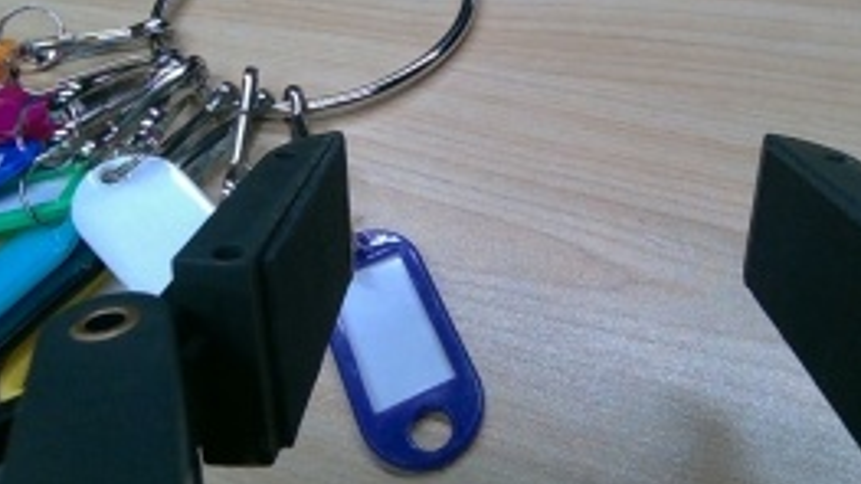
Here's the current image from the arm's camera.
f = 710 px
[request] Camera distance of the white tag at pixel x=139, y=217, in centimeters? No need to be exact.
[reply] The white tag at pixel x=139, y=217 sits about 13 cm away.
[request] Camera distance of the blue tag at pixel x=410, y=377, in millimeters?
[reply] 121 mm, roughly.
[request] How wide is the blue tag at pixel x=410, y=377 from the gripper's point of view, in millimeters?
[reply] I'd put it at 20 mm.
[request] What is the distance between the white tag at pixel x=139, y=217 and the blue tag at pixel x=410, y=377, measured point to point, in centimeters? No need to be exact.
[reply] About 6 cm, straight-line.
